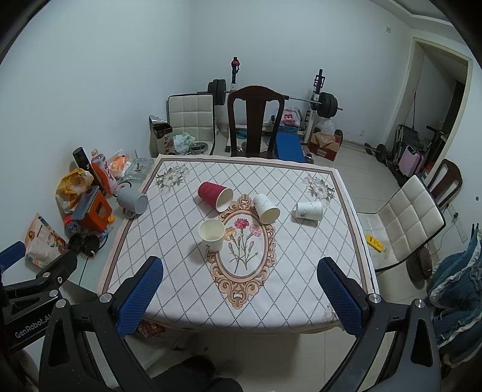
length estimate for the white cup at (266, 208) ... 107 mm
the white cup at (266, 208) distance from viewpoint ... 597 mm
width (the white cup at (266, 208)) ... 64 mm
the upright paper cup at (212, 234) grip opening ... 70 mm
viewer distance to the upright paper cup at (212, 234) ... 528 mm
closest to lens, the dark wooden chair at (255, 121) or the oval floral medallion at (241, 250) ... the oval floral medallion
the grey mug at (133, 201) z distance from camera ... 586 mm
